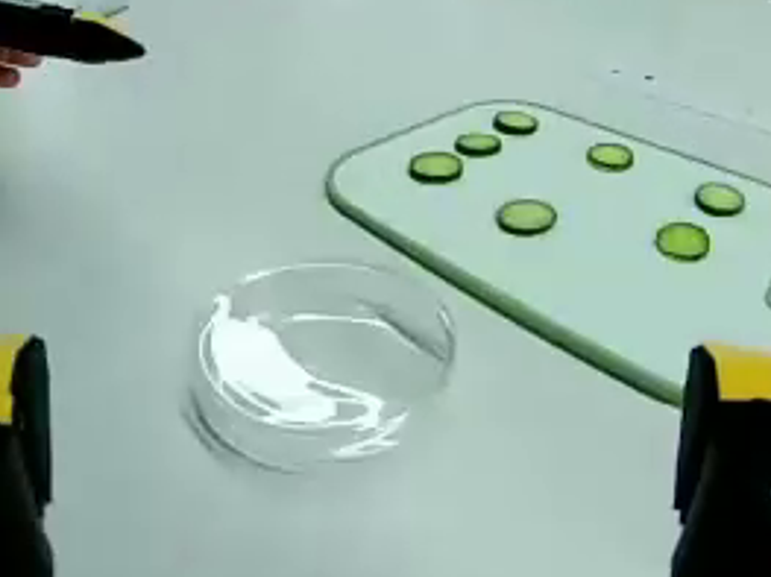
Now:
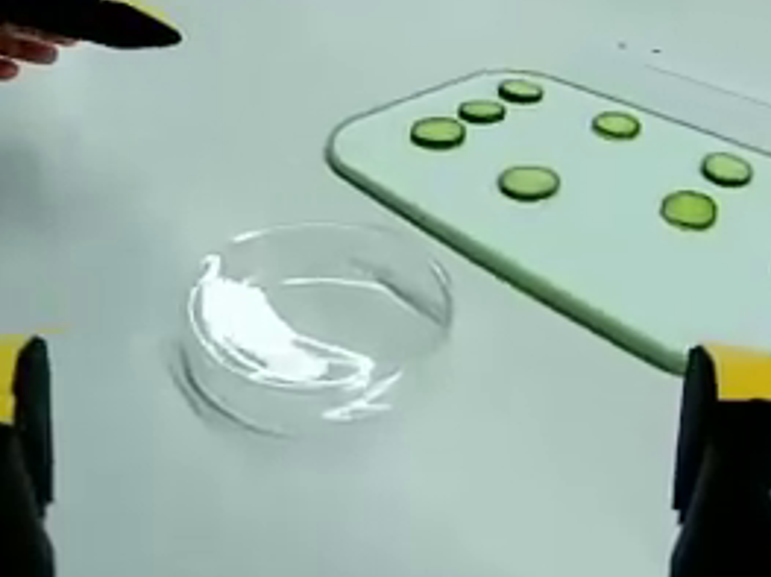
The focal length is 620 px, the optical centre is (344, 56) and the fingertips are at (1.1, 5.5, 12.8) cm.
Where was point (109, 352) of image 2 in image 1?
[122, 389]
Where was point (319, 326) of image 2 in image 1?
[327, 364]
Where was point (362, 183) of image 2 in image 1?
[361, 219]
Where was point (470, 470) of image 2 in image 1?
[475, 504]
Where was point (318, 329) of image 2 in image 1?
[326, 368]
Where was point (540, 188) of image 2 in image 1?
[537, 223]
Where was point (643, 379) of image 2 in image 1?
[642, 412]
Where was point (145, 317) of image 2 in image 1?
[155, 355]
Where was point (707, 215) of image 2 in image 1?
[700, 246]
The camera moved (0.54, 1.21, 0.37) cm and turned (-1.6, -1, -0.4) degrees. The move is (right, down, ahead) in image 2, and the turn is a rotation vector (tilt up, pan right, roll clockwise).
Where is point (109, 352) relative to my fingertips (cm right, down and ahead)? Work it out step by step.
In image 1: (122, 389)
Lens distortion: too large to triangulate
Estimated depth ≈ 21.3 cm
Right of the camera ≈ -9.3 cm
Down from the camera ≈ 11.8 cm
From the fingertips = (right, down, depth) − fingertips = (-9.3, 11.8, 21.3) − (1.1, 5.5, 12.8) = (-10.4, 6.3, 8.5) cm
Between the fingers? no
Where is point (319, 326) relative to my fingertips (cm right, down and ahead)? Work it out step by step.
In image 1: (327, 364)
Lens distortion: too large to triangulate
Estimated depth ≈ 23.4 cm
Right of the camera ≈ -1.0 cm
Down from the camera ≈ 10.9 cm
From the fingertips = (right, down, depth) − fingertips = (-1.0, 10.9, 23.4) − (1.1, 5.5, 12.8) = (-2.1, 5.4, 10.6) cm
Between the fingers? no
